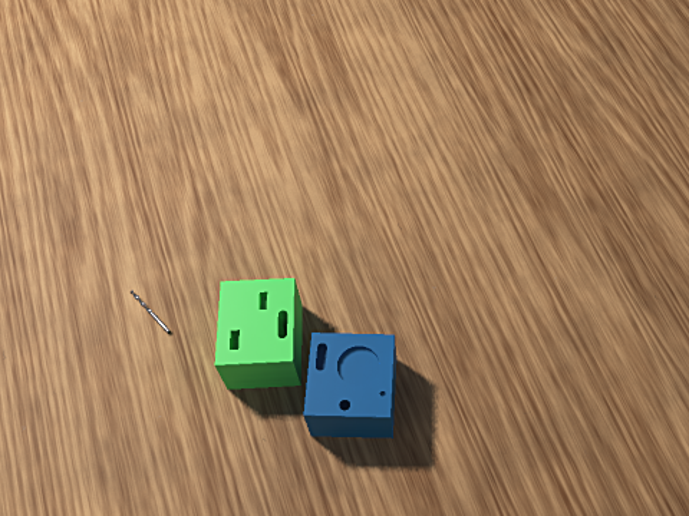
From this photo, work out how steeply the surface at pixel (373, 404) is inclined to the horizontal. Approximately 1 degree
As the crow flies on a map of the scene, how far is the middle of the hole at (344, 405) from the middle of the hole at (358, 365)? Approximately 4 centimetres
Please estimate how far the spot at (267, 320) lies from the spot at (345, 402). Approximately 10 centimetres
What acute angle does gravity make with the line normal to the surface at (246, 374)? Approximately 90 degrees
